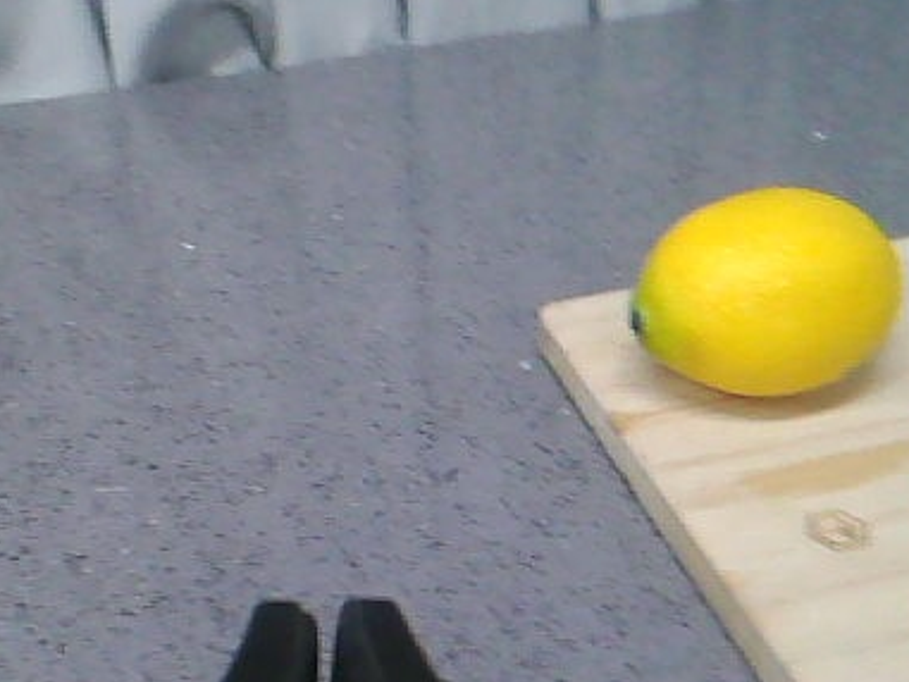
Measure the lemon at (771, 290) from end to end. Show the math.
Actual size ≈ 8.0 cm
Edge pixels: (635, 290), (900, 290)
Size in pixels = 900 - 635 = 265 px
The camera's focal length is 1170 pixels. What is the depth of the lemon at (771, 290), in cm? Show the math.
Distance from the camera = focal length × actual size / size in pixels = 1170 × 8.0 / 265 = 35.3 cm
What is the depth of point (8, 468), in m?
0.423
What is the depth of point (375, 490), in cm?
39.8
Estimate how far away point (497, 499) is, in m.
0.389
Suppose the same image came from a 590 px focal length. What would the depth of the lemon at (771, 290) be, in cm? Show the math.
Distance from the camera = focal length × actual size / size in pixels = 590 × 8.0 / 265 = 17.8 cm
